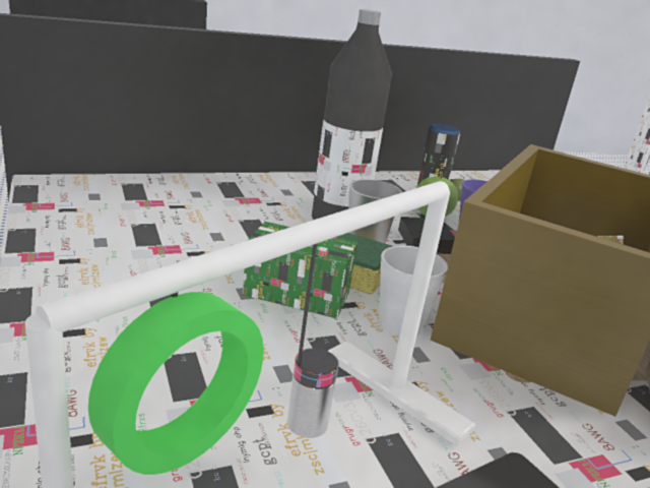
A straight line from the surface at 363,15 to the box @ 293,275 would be 37.7 cm long.
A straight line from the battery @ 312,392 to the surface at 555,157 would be 55.2 cm long.
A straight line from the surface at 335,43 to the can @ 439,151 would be 25.9 cm long.
